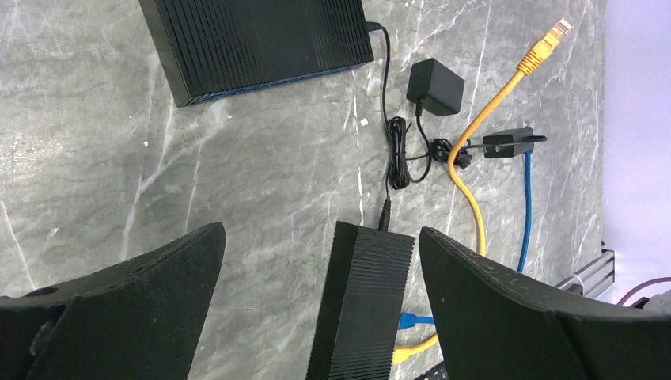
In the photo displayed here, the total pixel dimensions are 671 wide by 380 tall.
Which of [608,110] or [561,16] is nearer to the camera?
[561,16]

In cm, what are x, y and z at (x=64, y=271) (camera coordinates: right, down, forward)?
(-13.9, 4.1, 17.3)

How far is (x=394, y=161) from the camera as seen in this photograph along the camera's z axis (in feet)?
0.969

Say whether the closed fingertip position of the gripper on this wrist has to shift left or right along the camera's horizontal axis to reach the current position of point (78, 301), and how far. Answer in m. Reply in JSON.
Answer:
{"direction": "left", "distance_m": 0.045}

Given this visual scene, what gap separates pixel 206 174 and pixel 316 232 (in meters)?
0.093

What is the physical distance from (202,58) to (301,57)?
2.51 inches

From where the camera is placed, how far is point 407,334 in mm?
331

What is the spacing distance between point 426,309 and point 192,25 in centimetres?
31.7

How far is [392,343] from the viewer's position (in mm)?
281

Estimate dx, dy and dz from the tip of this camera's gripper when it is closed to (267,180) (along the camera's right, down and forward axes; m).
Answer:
(-0.040, -0.025, 0.089)

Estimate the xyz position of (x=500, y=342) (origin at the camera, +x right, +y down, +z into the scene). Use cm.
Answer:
(3.8, 3.4, 7.7)

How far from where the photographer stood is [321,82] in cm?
26.0

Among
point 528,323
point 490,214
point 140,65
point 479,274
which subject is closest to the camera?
point 528,323

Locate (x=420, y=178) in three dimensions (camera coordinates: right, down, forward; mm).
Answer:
(83, -13, 331)

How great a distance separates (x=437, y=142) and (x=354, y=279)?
15.5cm

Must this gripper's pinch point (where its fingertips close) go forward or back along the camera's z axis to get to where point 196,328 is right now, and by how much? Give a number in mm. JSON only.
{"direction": "back", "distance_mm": 28}

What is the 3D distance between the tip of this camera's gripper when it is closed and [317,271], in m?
0.125

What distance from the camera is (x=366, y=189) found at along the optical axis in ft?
0.957

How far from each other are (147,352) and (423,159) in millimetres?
289

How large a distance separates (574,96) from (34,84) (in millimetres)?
664

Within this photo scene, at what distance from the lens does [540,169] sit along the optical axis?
1.590 ft

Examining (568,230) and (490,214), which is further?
(568,230)

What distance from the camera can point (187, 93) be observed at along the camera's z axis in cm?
18.1

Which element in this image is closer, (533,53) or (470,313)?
(470,313)

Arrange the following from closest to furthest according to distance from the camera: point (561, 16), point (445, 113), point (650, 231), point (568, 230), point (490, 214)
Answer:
point (445, 113) < point (490, 214) < point (561, 16) < point (568, 230) < point (650, 231)

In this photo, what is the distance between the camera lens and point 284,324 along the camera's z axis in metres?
0.251

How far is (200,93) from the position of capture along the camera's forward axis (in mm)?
184
